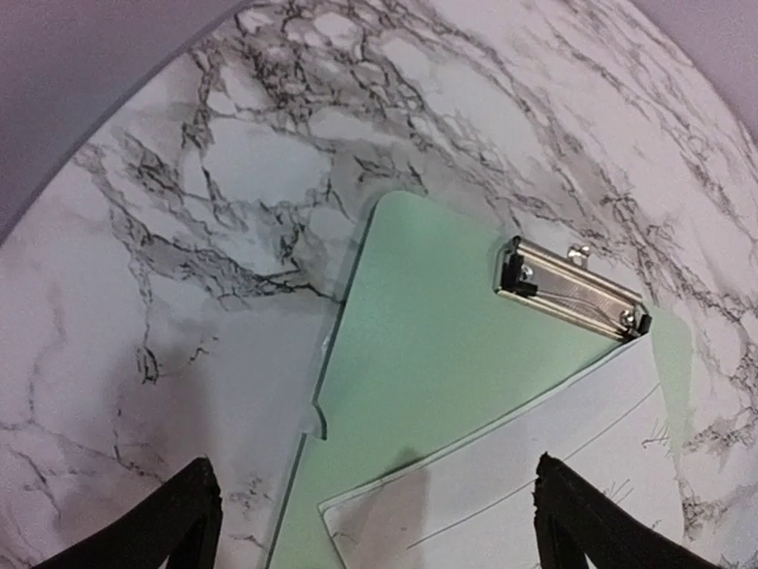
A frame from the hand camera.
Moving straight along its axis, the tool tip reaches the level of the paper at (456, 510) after 3 centimeters.
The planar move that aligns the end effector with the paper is 3 centimeters right and 6 centimeters down.
